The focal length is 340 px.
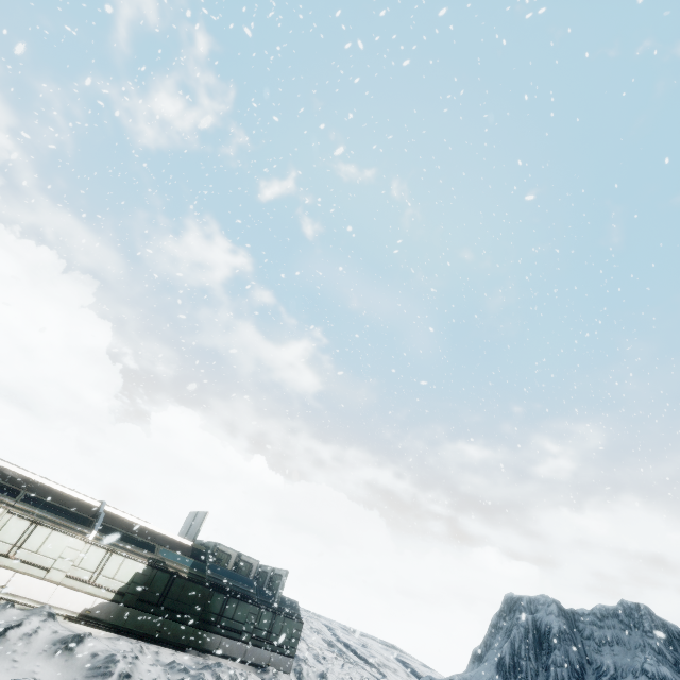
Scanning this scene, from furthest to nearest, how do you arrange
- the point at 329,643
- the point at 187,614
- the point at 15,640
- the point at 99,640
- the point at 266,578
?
the point at 329,643 > the point at 266,578 > the point at 187,614 > the point at 99,640 > the point at 15,640

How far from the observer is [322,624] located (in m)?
46.0

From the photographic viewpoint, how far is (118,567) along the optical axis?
17031 millimetres

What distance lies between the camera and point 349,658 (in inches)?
1337

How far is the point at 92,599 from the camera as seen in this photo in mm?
16031

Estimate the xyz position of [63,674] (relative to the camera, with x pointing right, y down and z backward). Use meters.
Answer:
(-9.19, 11.10, -11.29)

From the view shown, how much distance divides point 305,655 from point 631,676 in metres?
23.1

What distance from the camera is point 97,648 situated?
12914 mm

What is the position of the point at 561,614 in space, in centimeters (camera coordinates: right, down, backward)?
(1849, 2292, -2838)

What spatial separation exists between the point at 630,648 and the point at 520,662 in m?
8.08

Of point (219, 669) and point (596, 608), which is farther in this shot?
point (596, 608)

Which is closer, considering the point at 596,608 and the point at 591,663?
the point at 591,663

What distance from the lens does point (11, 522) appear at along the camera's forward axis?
49.6ft

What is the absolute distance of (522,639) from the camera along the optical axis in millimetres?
26984

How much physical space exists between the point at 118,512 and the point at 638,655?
36.9 meters

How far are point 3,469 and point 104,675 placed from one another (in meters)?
11.8

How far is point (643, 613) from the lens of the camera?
27047 millimetres

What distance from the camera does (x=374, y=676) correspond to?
32.2m

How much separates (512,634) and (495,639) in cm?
415

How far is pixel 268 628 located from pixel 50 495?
14.7 m

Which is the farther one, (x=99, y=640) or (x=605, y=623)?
(x=605, y=623)

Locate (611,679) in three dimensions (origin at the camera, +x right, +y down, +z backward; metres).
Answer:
(18.51, 23.15, -23.19)

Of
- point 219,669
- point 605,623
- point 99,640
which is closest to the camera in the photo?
point 99,640
